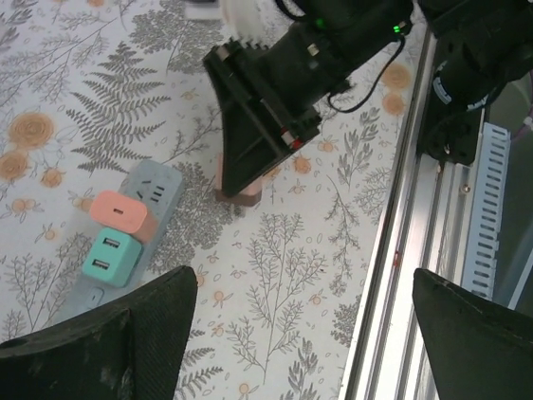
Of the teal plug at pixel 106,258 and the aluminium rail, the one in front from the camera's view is the teal plug.
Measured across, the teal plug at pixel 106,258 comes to 4.1 cm.
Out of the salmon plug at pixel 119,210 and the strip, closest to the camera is the salmon plug.
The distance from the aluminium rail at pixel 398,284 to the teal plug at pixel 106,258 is 27.8 cm.
